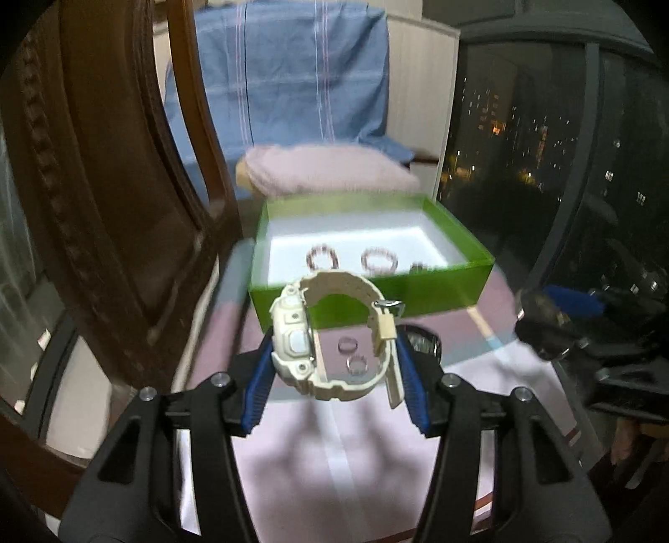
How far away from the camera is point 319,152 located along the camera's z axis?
0.621 metres

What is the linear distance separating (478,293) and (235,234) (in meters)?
0.345

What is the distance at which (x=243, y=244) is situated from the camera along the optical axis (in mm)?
365

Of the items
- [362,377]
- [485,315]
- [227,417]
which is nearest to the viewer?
[227,417]

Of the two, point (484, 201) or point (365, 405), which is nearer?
point (365, 405)

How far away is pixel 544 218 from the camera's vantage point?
2.137 feet

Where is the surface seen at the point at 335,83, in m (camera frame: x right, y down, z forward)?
(0.002, -0.742, 0.856)

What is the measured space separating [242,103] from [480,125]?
3.353ft

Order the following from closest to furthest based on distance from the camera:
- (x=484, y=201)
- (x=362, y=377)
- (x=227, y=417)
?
1. (x=227, y=417)
2. (x=362, y=377)
3. (x=484, y=201)

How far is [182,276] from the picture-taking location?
19.8cm

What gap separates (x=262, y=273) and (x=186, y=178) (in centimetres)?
14.6

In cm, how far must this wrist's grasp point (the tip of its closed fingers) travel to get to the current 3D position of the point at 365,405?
12.3

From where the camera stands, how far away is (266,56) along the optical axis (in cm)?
73.2

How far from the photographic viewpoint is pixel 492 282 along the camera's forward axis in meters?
0.336

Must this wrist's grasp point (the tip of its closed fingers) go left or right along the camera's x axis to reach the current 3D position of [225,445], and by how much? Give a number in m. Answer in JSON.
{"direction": "left", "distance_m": 0.026}

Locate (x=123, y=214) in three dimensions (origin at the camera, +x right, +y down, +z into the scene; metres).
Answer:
(-0.146, -0.035, 0.130)

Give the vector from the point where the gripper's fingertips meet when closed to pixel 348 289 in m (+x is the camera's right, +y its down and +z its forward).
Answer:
(0.008, -0.021, 0.012)

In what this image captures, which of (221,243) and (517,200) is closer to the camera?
(221,243)

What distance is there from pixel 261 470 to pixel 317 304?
16.7 centimetres

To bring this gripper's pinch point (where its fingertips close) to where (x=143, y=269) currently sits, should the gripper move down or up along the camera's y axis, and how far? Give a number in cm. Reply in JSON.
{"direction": "up", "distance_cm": 3.2}

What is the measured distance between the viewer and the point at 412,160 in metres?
0.911

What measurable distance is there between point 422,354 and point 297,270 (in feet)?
0.931

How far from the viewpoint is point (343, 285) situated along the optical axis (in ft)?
0.461

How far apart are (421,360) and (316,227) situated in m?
0.354

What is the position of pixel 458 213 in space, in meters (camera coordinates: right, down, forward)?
(0.628, -0.263, 1.183)

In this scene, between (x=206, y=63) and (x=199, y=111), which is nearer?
(x=199, y=111)

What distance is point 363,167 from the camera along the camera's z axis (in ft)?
1.705
